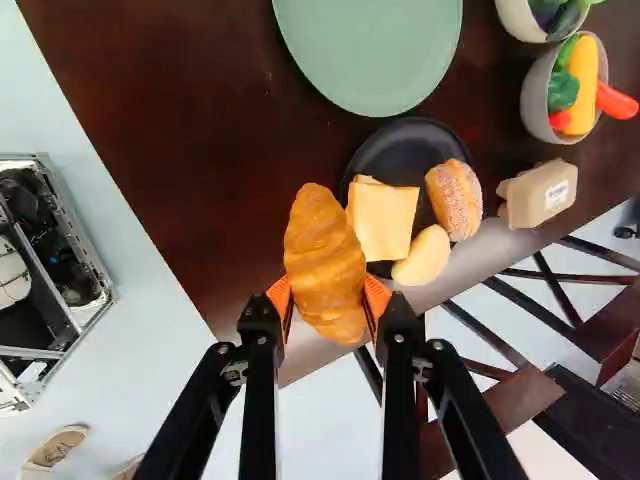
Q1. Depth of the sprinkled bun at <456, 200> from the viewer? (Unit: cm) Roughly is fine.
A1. 35 cm.

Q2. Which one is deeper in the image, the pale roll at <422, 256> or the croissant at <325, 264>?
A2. The pale roll.

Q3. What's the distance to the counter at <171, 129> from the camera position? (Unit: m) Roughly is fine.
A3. 0.26 m.

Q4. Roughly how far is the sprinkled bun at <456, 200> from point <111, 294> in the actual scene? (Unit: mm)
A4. 1186 mm.

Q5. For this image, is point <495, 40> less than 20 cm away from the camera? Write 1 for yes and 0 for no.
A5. 0

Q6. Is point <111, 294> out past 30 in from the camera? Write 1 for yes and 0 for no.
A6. 1

